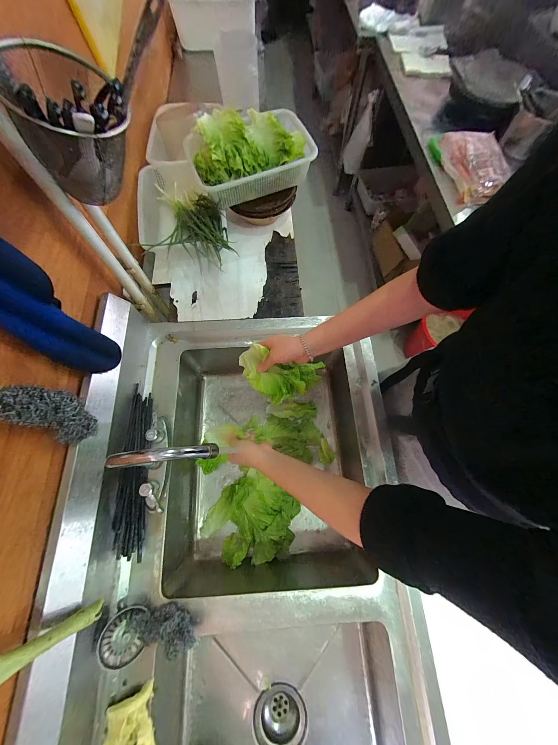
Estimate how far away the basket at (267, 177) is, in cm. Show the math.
Opposite edges: (193, 177), (313, 138)
Physical size ≈ 31.6 cm
Size in the image = √((313 − 193)² + (177 − 138)²) = 126 px
Focal length ≈ 250 px
Depth = focal length × physical size / size in the image = 250 × 31.6 / 126 = 62.7 cm
